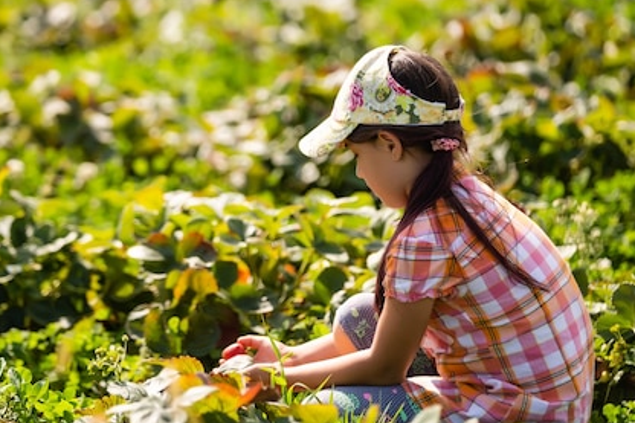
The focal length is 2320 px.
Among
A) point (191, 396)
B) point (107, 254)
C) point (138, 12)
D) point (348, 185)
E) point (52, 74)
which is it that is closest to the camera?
point (191, 396)

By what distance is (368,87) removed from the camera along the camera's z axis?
15.9 feet

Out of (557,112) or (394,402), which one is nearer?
(394,402)

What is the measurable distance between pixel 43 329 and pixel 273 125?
2.30 m

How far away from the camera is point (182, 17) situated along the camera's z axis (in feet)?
42.2

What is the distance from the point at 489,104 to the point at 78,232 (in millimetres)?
2306

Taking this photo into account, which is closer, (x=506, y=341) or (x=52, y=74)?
(x=506, y=341)

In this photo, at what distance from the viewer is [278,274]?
6.71 meters

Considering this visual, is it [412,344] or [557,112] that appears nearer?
[412,344]

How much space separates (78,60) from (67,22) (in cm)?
85

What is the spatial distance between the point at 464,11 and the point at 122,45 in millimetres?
1859

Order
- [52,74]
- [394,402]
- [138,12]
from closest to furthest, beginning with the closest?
[394,402], [52,74], [138,12]

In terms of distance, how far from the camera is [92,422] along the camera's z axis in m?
4.60

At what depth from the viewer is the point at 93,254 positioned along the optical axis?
694 centimetres

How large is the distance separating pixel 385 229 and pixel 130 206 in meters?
0.77

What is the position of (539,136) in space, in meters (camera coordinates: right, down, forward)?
(0.81, -0.27, 8.44)

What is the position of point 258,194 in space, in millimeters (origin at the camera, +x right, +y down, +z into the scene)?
(-222, -63, 8739)

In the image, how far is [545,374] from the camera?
15.9 ft

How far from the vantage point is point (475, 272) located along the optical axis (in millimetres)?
4779

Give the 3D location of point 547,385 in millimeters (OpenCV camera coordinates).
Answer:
(479, 363, 4843)

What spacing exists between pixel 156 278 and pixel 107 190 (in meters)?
2.61

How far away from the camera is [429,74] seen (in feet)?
15.8

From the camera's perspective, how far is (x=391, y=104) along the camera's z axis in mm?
4791
